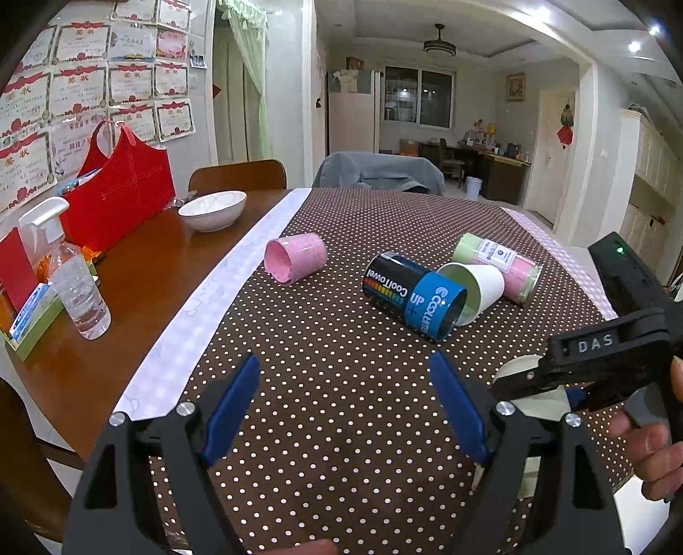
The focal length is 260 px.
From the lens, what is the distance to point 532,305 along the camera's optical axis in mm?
325

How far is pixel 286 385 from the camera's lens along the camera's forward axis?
230mm

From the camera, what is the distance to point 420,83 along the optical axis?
3.60 m

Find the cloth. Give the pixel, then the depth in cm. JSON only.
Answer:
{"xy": [341, 363], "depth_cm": 25.3}

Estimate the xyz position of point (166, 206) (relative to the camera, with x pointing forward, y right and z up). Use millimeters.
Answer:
(714, -605, 272)

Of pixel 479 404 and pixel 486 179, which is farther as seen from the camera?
pixel 486 179

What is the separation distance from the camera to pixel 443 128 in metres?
4.03

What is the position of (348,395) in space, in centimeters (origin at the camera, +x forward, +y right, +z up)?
(22.2, 0.4, -9.8)

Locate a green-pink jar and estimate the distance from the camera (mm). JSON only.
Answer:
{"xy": [497, 264], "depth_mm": 318}

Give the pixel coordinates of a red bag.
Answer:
(119, 188)

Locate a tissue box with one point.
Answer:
(32,316)

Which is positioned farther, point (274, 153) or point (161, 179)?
point (274, 153)

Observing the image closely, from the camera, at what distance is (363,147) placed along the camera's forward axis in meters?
3.43

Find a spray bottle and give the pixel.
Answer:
[72,277]

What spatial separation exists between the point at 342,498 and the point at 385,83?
5.29 metres

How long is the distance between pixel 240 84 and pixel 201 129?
103.9 centimetres

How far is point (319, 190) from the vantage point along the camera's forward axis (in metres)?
0.76

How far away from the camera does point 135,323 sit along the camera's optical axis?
0.28 m

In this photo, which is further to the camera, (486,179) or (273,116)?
(486,179)

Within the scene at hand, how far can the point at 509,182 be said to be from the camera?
3151mm

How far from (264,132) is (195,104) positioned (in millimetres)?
1026

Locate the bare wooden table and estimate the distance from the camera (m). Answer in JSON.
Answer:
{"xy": [149, 277], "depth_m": 0.375}

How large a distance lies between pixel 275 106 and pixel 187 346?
91.90 inches
